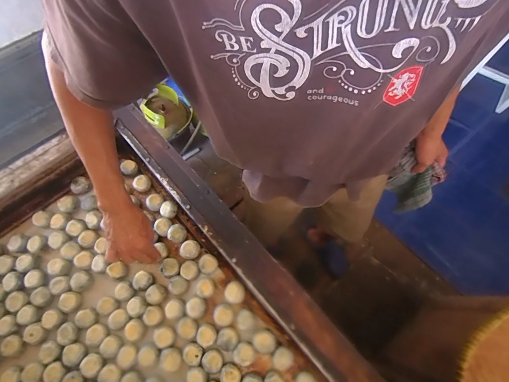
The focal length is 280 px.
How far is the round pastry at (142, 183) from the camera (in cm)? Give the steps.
Endpoints: (131, 184), (151, 184)
True span ≈ 4.7 cm
Apparent span = 151 − 131 = 20 px
Distance from the camera = focal length × true span ÷ apparent span = 280 × 4.7 ÷ 20 = 65.8 cm
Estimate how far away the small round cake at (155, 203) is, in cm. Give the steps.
Endpoints: (158, 193), (149, 209)
True span ≈ 4.2 cm
Apparent span = √((158 − 149)² + (209 − 193)²) = 18 px
Distance from the camera = focal length × true span ÷ apparent span = 280 × 4.2 ÷ 18 = 65.3 cm
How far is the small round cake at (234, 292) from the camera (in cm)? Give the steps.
Endpoints: (234, 280), (234, 304)
True span ≈ 4.6 cm
Apparent span = 304 − 280 = 24 px
Distance from the camera = focal length × true span ÷ apparent span = 280 × 4.6 ÷ 24 = 53.7 cm
